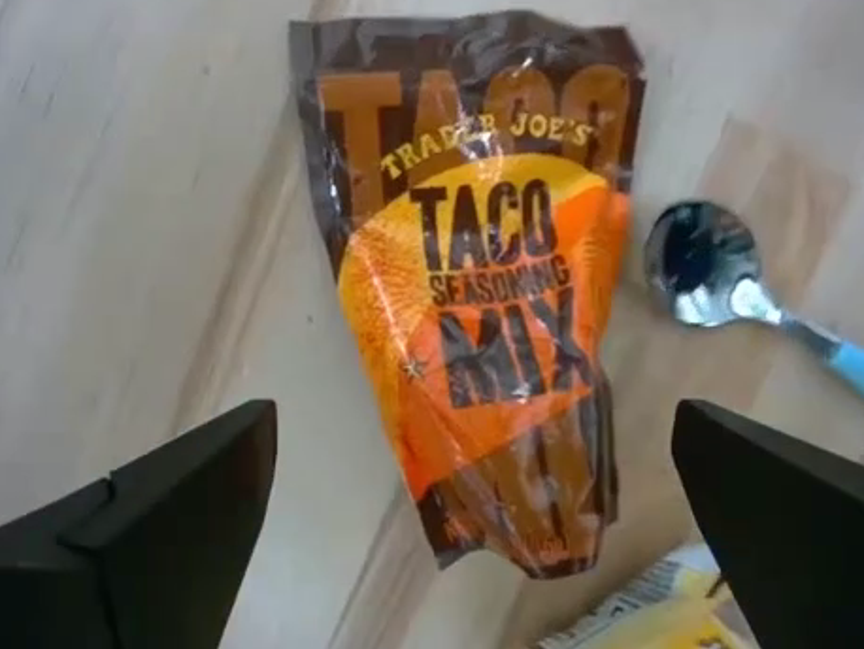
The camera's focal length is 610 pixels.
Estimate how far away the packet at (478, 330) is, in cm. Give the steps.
True span ≈ 11.4 cm
Endpoints: (464, 19), (489, 547)
Span in pixels = √((489 − 464)² + (547 − 19)²) = 529 px
Depth = focal length × true span / span in pixels = 610 × 11.4 / 529 = 13.1 cm
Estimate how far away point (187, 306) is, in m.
0.14
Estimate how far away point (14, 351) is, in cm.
13.1
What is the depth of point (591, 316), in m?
0.13
